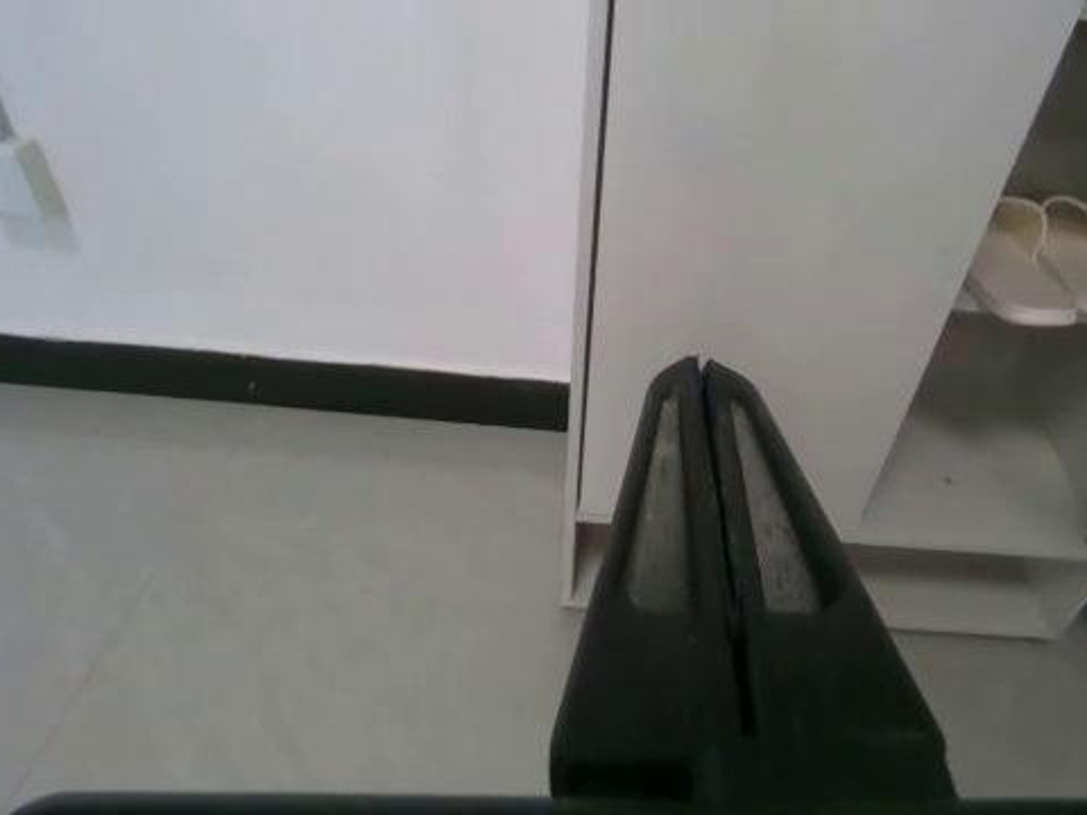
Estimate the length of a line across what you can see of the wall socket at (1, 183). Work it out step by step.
Physical size ≈ 6.4 cm
Edge pixels: (1, 141), (1, 213)
Apparent size = 213 − 141 = 72 px
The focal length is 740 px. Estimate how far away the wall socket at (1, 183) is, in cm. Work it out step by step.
Depth = focal length × physical size ÷ apparent size = 740 × 6.4 ÷ 72 = 65.8 cm
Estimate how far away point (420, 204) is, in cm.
66.6
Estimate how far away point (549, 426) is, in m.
0.806
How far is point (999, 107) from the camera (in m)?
0.378
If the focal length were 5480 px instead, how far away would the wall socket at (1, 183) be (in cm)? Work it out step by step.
Depth = focal length × physical size ÷ apparent size = 5480 × 6.4 ÷ 72 = 487.1 cm
